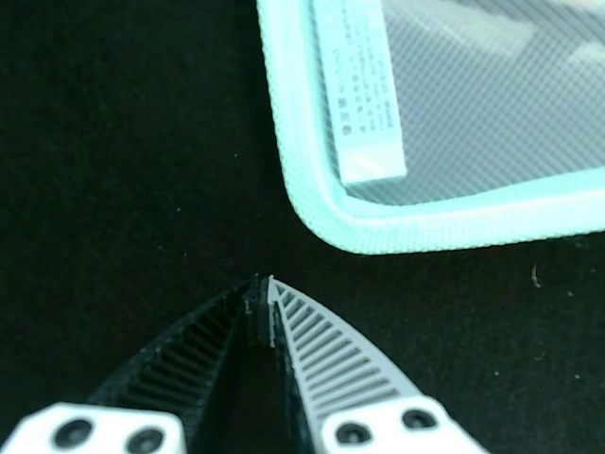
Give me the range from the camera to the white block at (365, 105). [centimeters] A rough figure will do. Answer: approximately 14 centimeters
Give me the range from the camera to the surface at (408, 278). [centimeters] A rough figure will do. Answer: approximately 15 centimeters
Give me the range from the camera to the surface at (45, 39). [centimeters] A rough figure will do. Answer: approximately 15 centimeters
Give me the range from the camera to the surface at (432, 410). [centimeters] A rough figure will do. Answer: approximately 8 centimeters
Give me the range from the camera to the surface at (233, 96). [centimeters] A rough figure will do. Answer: approximately 15 centimeters
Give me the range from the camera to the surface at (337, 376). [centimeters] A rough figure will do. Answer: approximately 9 centimeters
